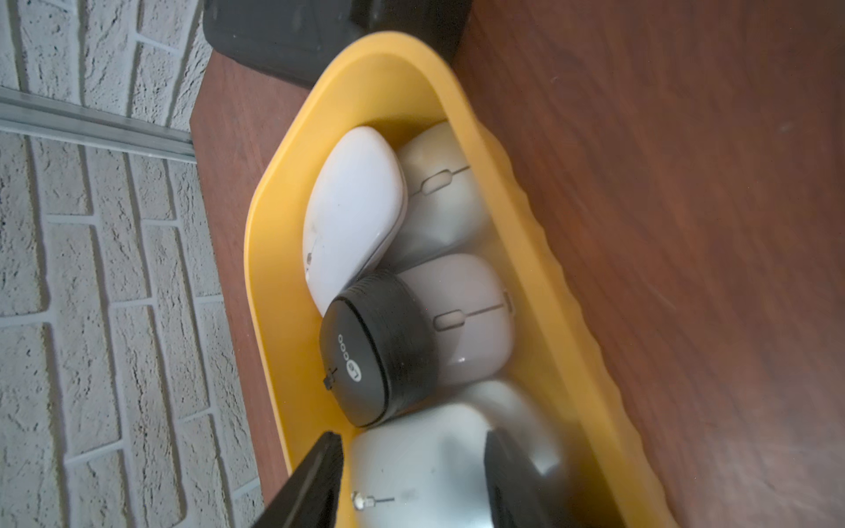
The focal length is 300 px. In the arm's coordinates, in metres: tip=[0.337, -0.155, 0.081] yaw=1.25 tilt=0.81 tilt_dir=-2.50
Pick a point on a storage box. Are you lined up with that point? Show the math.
Storage box: pixel (273, 192)
Going straight down, the gripper lands at: (481, 392)
Error right in the picture ≈ -0.106 m
Error up in the picture ≈ 0.088 m
Picture right, in the arm's axes = (cos(yaw), sin(yaw)) = (cos(1.25), sin(1.25)) = (0.315, 0.949)
Picture up, in the arm's axes = (-sin(yaw), cos(yaw)) = (-0.949, 0.315)
Move = error right · picture right + error up · picture up = -0.106 · (0.315, 0.949) + 0.088 · (-0.949, 0.315) = (-0.117, -0.073) m
Target = tip + move = (0.337, -0.155) + (-0.117, -0.073) = (0.220, -0.228) m
Length of the move = √((-0.117)² + (-0.073)²) = 0.138 m
Lined up (within 0.02 m)? 0.138 ≥ 0.02, so no
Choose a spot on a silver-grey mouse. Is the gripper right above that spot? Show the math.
Silver-grey mouse: pixel (420, 466)
Going straight down, the gripper lands at: (481, 392)
Error right in the picture ≈ -0.012 m
Error up in the picture ≈ -0.022 m
Picture right, in the arm's axes = (cos(yaw), sin(yaw)) = (cos(1.25), sin(1.25)) = (0.315, 0.949)
Picture up, in the arm's axes = (-sin(yaw), cos(yaw)) = (-0.949, 0.315)
Move = error right · picture right + error up · picture up = -0.012 · (0.315, 0.949) + (-0.022) · (-0.949, 0.315) = (0.017, -0.018) m
Target = tip + move = (0.337, -0.155) + (0.017, -0.018) = (0.354, -0.173) m
Length of the move = √(0.017² + (-0.018)²) = 0.025 m
Lined up (within 0.02 m)? 0.025 ≥ 0.02, so no
